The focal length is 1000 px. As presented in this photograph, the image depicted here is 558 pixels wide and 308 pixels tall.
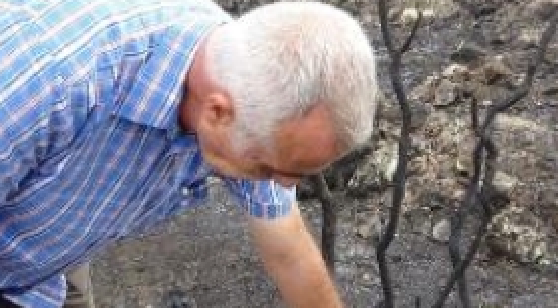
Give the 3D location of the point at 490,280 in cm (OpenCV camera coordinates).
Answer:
(79, 47, 368)

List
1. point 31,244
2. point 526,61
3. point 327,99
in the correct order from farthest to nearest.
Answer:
1. point 526,61
2. point 31,244
3. point 327,99

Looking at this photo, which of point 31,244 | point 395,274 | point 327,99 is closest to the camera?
point 327,99

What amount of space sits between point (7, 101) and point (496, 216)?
8.36 feet

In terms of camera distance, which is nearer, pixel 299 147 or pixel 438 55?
pixel 299 147

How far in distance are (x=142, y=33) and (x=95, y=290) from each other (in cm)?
235

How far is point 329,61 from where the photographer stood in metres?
1.57

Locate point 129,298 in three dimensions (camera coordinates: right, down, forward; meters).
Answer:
(-0.57, 0.56, 3.85)

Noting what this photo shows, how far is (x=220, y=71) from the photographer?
1693 millimetres

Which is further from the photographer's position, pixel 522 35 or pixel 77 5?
pixel 522 35

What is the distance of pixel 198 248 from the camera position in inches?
163

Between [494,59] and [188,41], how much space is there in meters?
3.33

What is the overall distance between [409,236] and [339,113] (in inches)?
97.3

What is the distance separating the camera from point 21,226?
1.90m

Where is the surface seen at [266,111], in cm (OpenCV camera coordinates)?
(-2, -7, 161)

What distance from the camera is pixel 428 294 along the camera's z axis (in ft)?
12.0

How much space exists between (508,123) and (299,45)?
278 cm

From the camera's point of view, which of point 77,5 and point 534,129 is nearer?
point 77,5

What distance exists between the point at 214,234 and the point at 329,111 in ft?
8.83

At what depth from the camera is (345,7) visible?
6.67 meters

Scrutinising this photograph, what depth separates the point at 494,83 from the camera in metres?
4.71

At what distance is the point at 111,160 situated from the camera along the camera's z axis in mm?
1822

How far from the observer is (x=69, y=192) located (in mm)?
1841
